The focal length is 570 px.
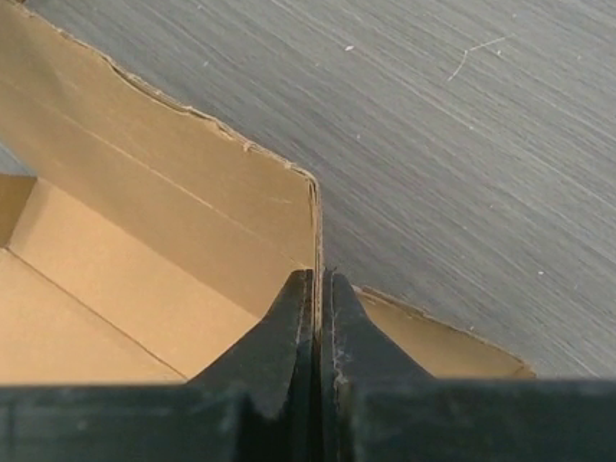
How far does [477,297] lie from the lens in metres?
0.362

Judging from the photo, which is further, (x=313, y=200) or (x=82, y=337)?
(x=82, y=337)

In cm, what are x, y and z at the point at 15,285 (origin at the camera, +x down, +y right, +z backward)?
(3.8, -20.7, -40.4)

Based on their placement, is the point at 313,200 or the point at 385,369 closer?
the point at 385,369

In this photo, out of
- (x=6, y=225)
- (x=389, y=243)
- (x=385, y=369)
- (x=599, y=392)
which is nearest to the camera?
(x=599, y=392)

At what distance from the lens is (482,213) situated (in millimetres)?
378

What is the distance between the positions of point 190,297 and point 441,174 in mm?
190

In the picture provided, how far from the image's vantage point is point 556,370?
34.3 cm

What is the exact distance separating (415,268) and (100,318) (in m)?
0.215

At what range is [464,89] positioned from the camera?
406 millimetres

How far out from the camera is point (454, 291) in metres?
0.365

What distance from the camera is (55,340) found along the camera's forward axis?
0.390 metres

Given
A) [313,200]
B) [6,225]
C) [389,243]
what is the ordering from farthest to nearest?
[6,225] → [389,243] → [313,200]

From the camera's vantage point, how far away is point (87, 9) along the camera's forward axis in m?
0.472

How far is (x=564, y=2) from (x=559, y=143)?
11.9cm

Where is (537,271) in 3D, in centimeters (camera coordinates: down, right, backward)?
(2.6, 14.9, -36.2)

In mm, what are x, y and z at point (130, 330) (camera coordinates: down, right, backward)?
(66, -119, -384)

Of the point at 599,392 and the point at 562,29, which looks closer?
the point at 599,392

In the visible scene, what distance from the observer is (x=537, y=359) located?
346 mm

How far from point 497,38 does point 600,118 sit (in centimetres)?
9.6

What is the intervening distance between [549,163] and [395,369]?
34.2 cm

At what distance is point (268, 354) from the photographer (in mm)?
90

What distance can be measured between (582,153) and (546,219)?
0.056 metres
